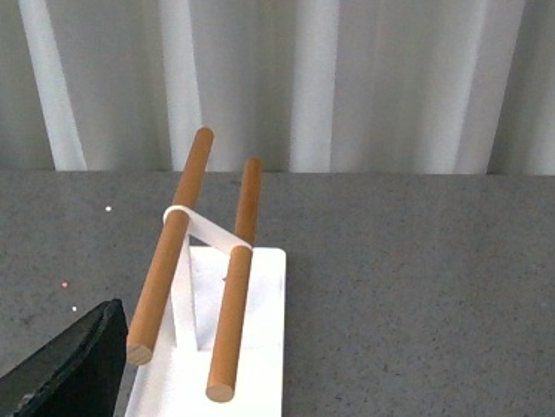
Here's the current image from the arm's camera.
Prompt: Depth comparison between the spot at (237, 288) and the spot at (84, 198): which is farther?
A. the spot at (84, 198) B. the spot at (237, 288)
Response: A. the spot at (84, 198)

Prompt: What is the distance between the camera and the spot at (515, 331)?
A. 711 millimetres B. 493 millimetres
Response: B. 493 millimetres

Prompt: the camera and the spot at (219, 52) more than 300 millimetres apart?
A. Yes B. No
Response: A. Yes

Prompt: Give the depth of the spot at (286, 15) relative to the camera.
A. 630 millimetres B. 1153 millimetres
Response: A. 630 millimetres

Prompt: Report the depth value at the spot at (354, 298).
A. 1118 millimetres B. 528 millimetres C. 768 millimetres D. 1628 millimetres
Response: B. 528 millimetres

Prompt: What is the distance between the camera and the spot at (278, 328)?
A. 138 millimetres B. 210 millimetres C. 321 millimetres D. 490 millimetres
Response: D. 490 millimetres

